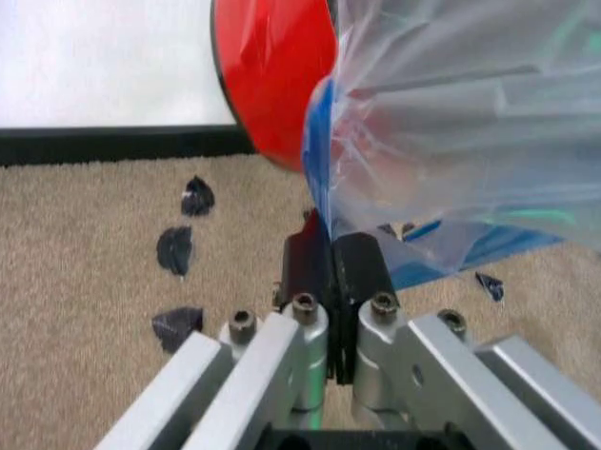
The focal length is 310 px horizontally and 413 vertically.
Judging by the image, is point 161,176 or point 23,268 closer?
point 23,268

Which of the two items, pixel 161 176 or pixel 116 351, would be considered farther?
pixel 161 176

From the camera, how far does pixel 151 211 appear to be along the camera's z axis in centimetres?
46.3

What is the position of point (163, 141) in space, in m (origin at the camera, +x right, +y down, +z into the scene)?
(-0.215, -0.099, 0.485)

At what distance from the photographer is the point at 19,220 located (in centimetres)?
40.7

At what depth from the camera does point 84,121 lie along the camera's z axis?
1.407 ft

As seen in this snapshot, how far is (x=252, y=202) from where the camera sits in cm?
52.0

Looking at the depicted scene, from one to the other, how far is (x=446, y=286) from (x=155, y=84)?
525mm

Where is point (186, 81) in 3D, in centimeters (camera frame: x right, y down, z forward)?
(-16.2, -15.3, 43.8)

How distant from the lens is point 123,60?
39.2cm

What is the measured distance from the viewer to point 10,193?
418mm

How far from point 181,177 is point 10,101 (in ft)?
0.71

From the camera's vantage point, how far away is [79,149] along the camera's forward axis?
44.9 centimetres

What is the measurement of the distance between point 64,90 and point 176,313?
260 millimetres

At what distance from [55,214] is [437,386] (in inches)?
20.21

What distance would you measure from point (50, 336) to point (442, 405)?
0.44 metres

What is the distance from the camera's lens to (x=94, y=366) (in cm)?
35.8

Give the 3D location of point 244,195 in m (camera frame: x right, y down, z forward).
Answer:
(-0.093, -0.037, 0.520)

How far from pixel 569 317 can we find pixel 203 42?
2.419 feet

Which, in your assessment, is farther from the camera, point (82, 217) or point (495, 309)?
point (495, 309)

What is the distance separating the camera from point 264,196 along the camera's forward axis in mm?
530
